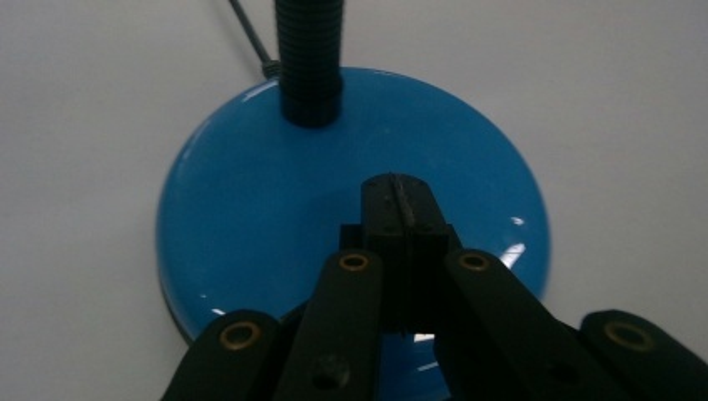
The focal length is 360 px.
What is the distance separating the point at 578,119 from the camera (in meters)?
0.192

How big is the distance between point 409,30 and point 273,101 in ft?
0.422

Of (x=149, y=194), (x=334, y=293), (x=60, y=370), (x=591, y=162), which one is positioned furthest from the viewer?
(x=591, y=162)

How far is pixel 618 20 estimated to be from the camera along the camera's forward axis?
258 millimetres

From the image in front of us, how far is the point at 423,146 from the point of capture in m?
0.136

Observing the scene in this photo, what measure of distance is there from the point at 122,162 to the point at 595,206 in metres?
0.206

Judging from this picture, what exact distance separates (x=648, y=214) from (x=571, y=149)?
1.71 inches

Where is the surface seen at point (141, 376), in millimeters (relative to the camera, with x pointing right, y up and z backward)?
(-64, -53, -108)

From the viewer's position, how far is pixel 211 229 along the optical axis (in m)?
0.112

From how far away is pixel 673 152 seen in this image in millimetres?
183

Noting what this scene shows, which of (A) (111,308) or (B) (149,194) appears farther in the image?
(B) (149,194)

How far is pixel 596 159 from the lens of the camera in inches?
6.91

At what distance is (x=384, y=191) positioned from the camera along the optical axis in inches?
3.86

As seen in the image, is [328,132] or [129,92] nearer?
[328,132]

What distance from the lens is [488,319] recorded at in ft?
0.187

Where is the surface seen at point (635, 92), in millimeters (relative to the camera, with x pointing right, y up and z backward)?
(164, 63, -210)

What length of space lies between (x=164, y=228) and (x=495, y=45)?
21.4cm

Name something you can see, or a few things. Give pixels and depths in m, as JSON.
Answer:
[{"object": "black gooseneck", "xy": [309, 57], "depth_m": 0.118}]
